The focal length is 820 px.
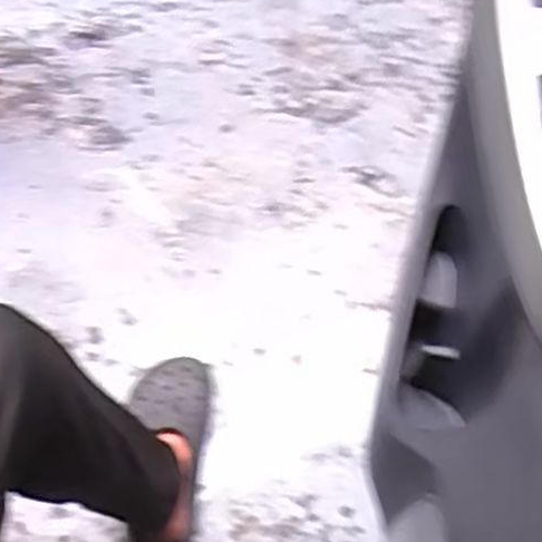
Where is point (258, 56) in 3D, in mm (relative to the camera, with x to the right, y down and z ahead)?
(-25, -409, 1564)

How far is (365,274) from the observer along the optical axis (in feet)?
4.245

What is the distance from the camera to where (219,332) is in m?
1.230

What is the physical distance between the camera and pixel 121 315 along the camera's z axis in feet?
4.040

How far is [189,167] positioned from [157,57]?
0.277m

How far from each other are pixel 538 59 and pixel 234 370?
0.798 metres

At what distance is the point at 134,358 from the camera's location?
1.200 metres

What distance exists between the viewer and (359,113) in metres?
1.504

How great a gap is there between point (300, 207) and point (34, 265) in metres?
0.444

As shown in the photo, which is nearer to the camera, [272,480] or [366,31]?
[272,480]

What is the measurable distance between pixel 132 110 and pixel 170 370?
53.5 centimetres

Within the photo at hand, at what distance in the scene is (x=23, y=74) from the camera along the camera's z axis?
4.805 ft

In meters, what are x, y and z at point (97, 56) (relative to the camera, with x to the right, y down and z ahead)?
(-0.325, -0.402, 1.518)

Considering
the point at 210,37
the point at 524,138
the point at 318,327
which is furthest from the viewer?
the point at 210,37

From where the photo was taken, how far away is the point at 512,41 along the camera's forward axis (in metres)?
0.500

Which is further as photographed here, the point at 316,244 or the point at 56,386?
the point at 316,244

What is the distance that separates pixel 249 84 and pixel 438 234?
0.865 metres

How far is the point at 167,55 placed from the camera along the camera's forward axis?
1.540 metres

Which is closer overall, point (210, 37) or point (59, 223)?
point (59, 223)

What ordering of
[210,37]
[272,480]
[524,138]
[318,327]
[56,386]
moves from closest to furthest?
[524,138] → [56,386] → [272,480] → [318,327] → [210,37]

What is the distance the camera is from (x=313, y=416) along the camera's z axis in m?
1.170

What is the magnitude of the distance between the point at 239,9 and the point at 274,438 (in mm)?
871

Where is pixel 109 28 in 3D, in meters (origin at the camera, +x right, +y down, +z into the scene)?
(-0.310, -0.467, 1.559)
